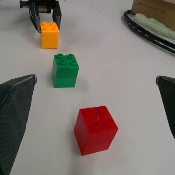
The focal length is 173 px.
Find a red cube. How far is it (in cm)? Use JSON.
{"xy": [96, 129], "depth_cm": 15.9}
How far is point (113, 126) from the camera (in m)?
0.17
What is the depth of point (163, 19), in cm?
52.8
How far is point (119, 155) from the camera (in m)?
0.18
